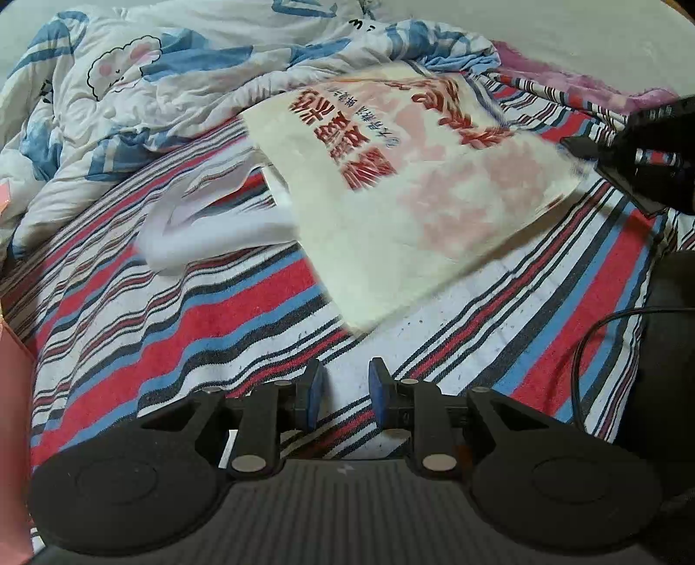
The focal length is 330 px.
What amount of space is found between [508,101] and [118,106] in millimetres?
710

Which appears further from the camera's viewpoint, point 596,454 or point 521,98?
point 521,98

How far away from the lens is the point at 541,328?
16.7 centimetres

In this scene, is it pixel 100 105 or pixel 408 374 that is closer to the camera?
pixel 408 374

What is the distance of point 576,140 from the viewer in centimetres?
31.9

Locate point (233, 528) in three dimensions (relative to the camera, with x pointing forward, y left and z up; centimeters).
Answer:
(3.9, 1.8, -3.8)

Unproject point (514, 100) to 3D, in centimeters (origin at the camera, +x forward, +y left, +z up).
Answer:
(43.8, -29.6, 32.8)

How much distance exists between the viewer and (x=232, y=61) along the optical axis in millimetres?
523

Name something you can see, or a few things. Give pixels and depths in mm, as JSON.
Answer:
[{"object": "bed", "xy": [226, 322], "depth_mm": 186}, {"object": "rumpled quilt", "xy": [143, 81], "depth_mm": 449}]

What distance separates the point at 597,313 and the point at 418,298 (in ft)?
0.435

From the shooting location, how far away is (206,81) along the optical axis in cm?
49.8

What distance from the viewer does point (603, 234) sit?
21.6 cm

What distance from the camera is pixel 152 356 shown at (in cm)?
17.2

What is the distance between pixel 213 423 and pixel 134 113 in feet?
2.030

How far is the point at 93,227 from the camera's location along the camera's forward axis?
34.6cm

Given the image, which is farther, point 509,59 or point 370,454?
point 509,59

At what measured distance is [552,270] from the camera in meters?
0.197

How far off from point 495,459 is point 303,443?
9.9 cm
